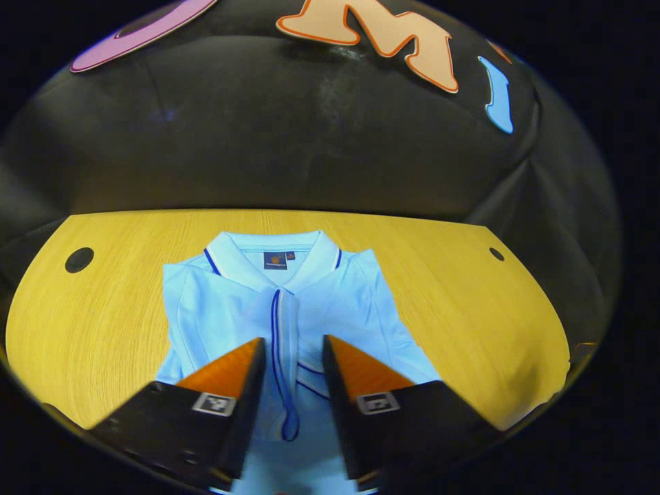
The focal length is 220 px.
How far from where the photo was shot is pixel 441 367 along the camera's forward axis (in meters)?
0.17

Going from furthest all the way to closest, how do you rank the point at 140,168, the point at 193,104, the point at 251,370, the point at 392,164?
the point at 392,164 → the point at 140,168 → the point at 193,104 → the point at 251,370

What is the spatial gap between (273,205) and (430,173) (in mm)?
281

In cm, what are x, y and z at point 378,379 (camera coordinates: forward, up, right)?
(8.8, -7.2, 2.7)

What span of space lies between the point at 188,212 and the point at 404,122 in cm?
35.7

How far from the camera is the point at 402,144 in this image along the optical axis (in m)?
0.30

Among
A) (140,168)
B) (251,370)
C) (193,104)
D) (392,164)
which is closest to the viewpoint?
(251,370)

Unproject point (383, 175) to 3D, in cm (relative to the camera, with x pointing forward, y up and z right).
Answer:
(32.5, 12.8, 8.8)

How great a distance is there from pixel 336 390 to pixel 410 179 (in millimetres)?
365

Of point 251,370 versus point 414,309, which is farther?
point 414,309

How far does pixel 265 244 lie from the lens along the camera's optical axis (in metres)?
0.24

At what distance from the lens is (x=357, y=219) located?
1.118 ft

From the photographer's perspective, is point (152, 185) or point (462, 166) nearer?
point (152, 185)

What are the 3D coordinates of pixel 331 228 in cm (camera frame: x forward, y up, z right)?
(30.5, 3.0, 0.3)

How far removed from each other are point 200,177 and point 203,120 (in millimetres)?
89

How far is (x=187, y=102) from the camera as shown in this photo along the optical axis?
0.16 m

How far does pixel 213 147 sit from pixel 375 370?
300 mm

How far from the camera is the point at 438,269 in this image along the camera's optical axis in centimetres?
28.7

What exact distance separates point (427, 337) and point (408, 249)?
0.15 meters

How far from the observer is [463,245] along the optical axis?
0.37 m

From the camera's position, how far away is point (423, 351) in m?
0.18

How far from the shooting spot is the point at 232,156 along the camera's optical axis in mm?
238
